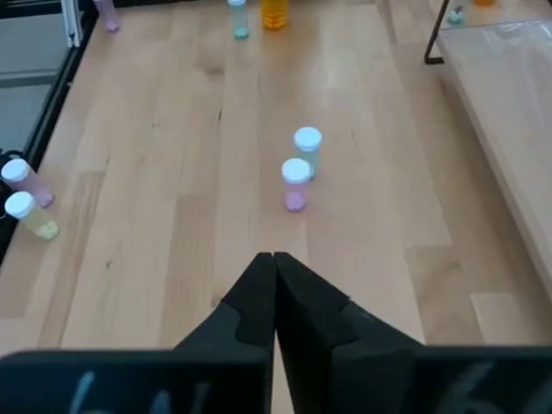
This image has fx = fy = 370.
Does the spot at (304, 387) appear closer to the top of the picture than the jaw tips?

no

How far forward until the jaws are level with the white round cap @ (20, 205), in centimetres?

approximately 24.6 centimetres

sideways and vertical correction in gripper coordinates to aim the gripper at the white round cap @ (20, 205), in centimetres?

23.3 centimetres left; 7.6 centimetres down

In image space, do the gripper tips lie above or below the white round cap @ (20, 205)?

below

